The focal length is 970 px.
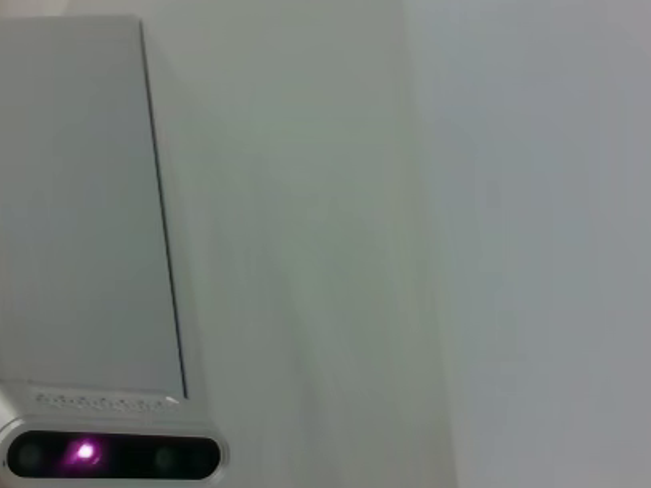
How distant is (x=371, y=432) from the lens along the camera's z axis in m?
1.294

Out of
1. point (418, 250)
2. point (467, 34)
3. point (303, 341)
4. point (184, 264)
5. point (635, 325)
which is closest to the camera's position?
point (635, 325)

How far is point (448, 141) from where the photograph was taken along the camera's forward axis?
792 millimetres

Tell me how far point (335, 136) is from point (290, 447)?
52.6cm

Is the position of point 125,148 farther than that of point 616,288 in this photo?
Yes

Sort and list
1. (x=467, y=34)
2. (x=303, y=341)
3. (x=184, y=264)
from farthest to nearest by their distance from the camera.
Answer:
(x=184, y=264)
(x=303, y=341)
(x=467, y=34)

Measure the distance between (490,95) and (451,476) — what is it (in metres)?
0.547

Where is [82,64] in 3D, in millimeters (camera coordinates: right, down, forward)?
(-505, -372, 2022)

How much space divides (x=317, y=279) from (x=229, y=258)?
355mm

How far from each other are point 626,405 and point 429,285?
52.2 centimetres

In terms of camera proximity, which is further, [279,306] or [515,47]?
[279,306]

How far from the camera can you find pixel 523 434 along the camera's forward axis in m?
0.732

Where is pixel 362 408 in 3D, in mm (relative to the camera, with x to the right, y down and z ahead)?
(50, 225, 1314)

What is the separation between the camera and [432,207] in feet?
2.700

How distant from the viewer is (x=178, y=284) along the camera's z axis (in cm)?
200.1

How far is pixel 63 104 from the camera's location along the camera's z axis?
199.9 centimetres

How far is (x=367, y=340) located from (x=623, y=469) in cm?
66.8

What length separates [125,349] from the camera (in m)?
1.997

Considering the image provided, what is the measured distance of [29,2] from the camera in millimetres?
3225

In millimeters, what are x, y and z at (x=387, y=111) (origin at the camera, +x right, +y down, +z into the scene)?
(77, -164, 1207)

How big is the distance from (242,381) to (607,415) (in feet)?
3.737

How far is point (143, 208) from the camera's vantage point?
202.7cm

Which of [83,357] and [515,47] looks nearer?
[515,47]
